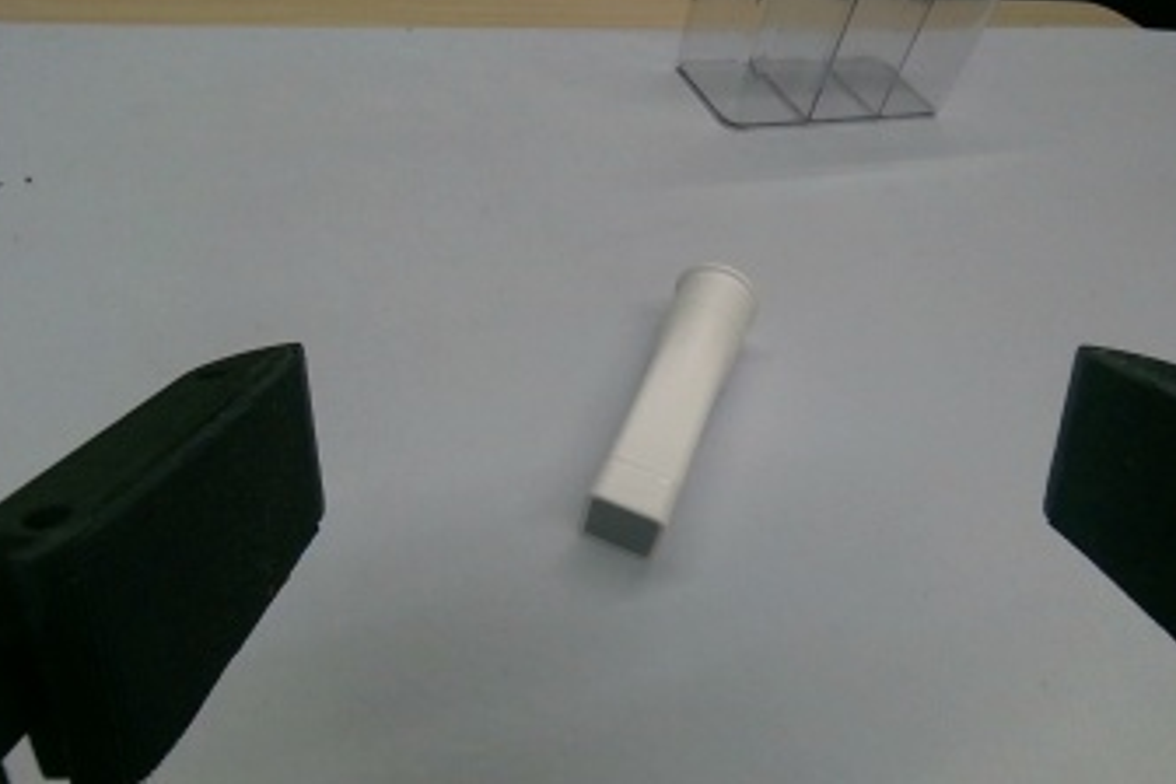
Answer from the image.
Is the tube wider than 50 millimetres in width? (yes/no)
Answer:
no
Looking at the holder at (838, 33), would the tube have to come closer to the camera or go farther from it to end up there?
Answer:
farther
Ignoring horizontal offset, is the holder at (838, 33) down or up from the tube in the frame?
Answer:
up
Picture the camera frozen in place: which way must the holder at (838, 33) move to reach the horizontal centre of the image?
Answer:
left
